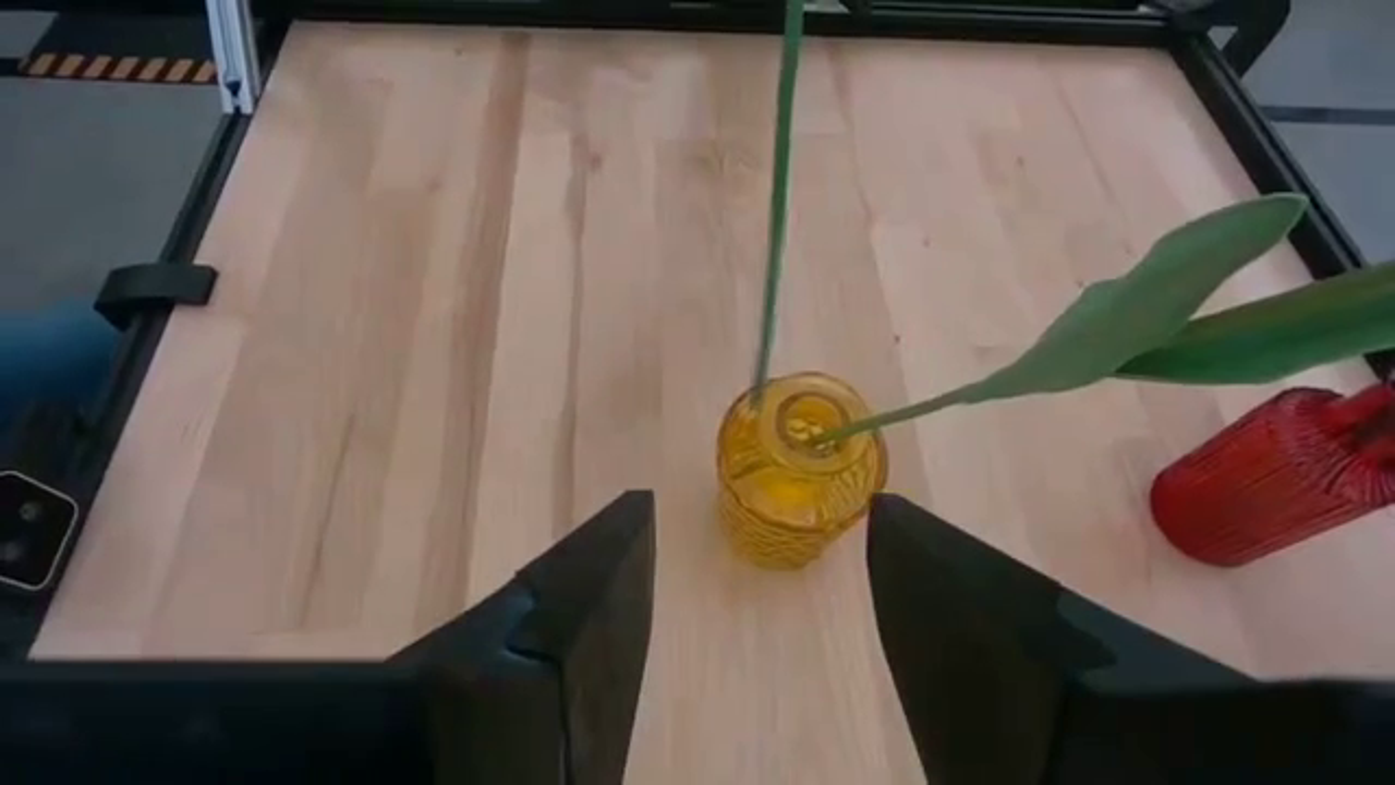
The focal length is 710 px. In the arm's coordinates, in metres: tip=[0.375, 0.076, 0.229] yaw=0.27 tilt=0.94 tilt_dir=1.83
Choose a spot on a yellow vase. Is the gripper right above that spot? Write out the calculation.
Yellow vase: at (796, 487)
Going straight down, the gripper lands at: (724, 734)
Error right in the picture ~ 0.026 m
Error up in the picture ~ 0.077 m
Picture right, in the arm's axes = (cos(yaw), sin(yaw)) = (cos(0.27), sin(0.27)) = (0.964, 0.267)
Picture up, in the arm's axes = (-sin(yaw), cos(yaw)) = (-0.267, 0.964)
Move = error right * picture right + error up * picture up = 0.026 * (0.964, 0.267) + 0.077 * (-0.267, 0.964) = (0.005, 0.081) m
Goal = tip + move = (0.375, 0.076) + (0.005, 0.081) = (0.380, 0.157) m
Length of the move = sqrt(0.005**2 + 0.081**2) = 0.081 m
Lined up (within 0.02 m)? 0.081 >= 0.02, so no
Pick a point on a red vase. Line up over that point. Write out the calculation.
Red vase: at (1291, 472)
Going straight down, the gripper lands at: (724, 734)
Error right in the picture ~ 0.242 m
Error up in the picture ~ 0.092 m
Picture right, in the arm's axes = (cos(yaw), sin(yaw)) = (cos(0.27), sin(0.27)) = (0.964, 0.267)
Picture up, in the arm's axes = (-sin(yaw), cos(yaw)) = (-0.267, 0.964)
Move = error right * picture right + error up * picture up = 0.242 * (0.964, 0.267) + 0.092 * (-0.267, 0.964) = (0.209, 0.153) m
Goal = tip + move = (0.375, 0.076) + (0.209, 0.153) = (0.584, 0.229) m
Length of the move = sqrt(0.209**2 + 0.153**2) = 0.259 m
Lined up before moving (within 0.02 m)? 0.259 >= 0.02, so no
